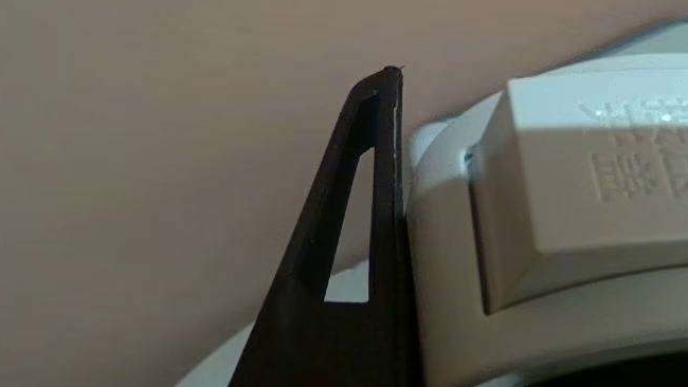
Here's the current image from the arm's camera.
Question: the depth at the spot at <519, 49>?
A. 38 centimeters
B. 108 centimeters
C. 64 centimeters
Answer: A. 38 centimeters

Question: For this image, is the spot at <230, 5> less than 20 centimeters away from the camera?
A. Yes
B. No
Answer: B. No

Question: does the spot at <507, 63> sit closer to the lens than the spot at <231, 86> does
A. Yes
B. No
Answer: B. No

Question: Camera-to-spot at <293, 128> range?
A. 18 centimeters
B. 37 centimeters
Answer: B. 37 centimeters

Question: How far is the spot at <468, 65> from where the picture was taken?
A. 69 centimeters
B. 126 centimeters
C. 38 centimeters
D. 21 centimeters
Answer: C. 38 centimeters

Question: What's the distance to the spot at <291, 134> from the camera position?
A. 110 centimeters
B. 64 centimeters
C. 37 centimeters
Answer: C. 37 centimeters

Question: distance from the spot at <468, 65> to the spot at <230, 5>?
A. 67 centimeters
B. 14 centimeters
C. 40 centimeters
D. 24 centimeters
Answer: B. 14 centimeters

